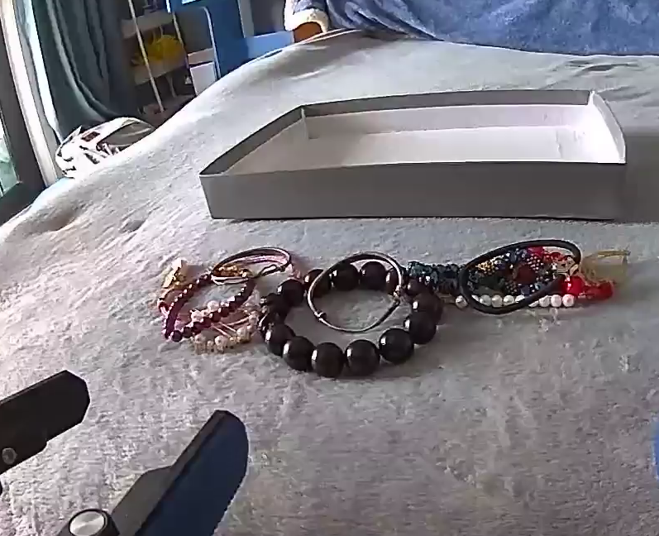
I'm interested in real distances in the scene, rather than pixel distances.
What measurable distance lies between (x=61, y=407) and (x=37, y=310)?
21.8cm

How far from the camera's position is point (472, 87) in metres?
0.611

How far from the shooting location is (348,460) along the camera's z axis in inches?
6.55

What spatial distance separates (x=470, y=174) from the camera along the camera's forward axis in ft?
0.940

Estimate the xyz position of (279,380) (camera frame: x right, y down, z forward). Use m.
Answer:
(-0.022, 0.047, 0.213)

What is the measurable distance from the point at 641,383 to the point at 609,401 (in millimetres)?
16

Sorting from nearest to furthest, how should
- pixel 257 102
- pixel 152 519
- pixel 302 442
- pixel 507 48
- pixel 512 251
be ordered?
pixel 152 519, pixel 302 442, pixel 512 251, pixel 257 102, pixel 507 48

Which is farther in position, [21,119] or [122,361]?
[21,119]

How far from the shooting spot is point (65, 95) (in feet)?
5.880

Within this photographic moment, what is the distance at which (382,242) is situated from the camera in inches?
11.79

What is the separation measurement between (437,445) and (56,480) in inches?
6.25

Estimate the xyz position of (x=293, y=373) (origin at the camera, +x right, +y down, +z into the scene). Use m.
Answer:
(-0.016, 0.045, 0.215)

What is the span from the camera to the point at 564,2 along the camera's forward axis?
0.875m

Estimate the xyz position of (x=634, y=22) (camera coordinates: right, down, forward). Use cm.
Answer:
(58.4, -50.8, 80.3)

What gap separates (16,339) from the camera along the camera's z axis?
0.293 metres

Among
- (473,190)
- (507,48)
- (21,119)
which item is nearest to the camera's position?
(473,190)

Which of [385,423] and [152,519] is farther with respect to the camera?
[385,423]

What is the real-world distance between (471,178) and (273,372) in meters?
0.161

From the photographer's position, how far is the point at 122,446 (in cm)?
19.3

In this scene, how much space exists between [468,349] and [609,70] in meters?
0.626

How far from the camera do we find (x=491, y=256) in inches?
9.55

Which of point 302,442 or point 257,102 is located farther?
point 257,102

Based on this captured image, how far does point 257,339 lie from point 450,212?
0.143m
